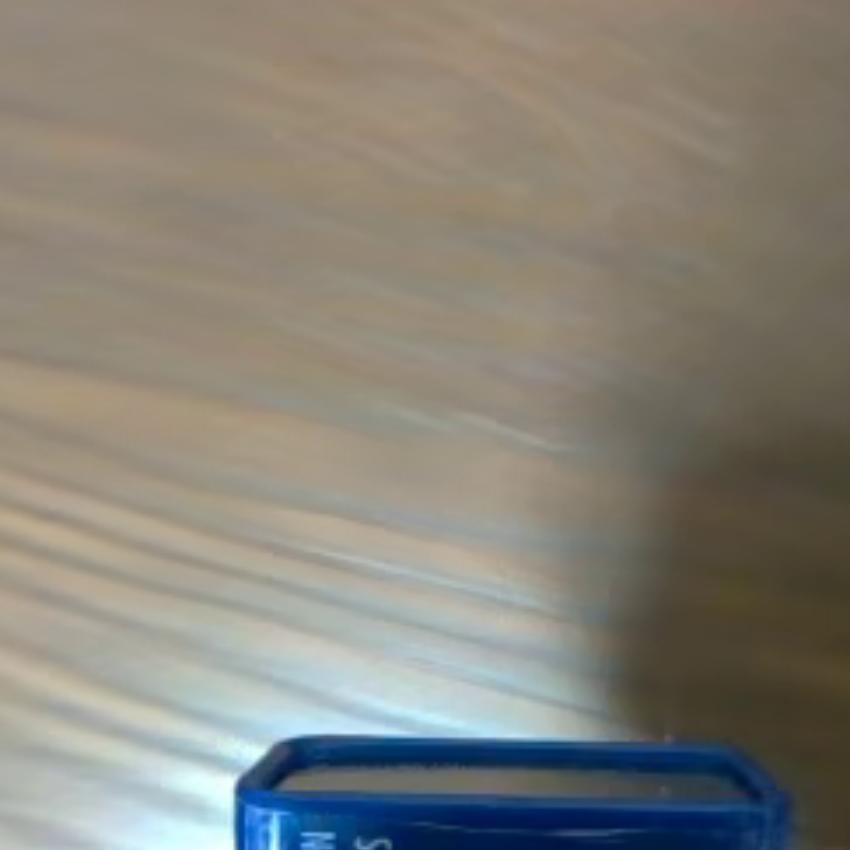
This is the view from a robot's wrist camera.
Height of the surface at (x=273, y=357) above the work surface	0.0 cm
